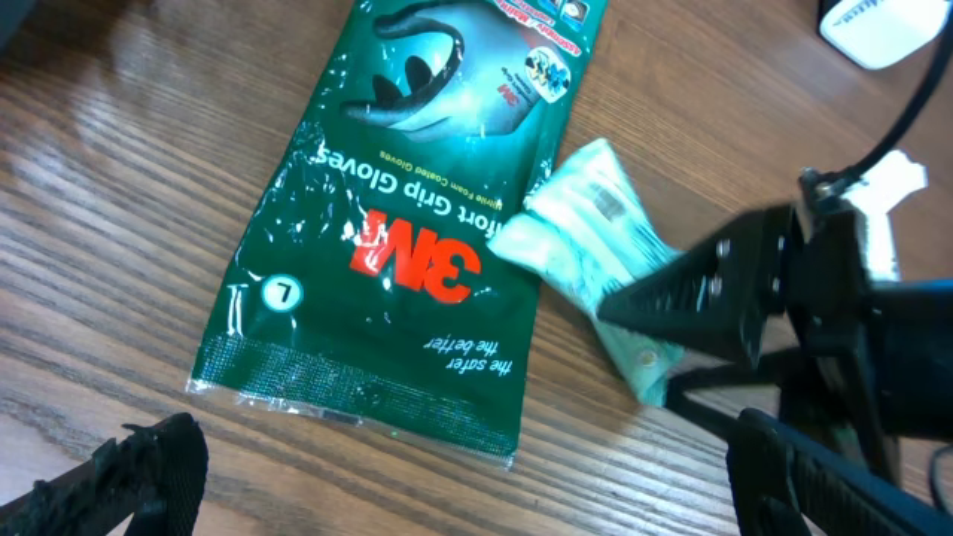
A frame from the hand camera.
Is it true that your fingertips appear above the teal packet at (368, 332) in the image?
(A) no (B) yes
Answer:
A
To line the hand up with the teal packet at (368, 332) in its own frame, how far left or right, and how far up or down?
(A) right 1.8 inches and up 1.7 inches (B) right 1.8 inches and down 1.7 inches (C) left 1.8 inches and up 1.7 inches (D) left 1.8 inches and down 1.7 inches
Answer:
D
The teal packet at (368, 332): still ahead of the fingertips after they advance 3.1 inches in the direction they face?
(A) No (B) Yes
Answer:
B
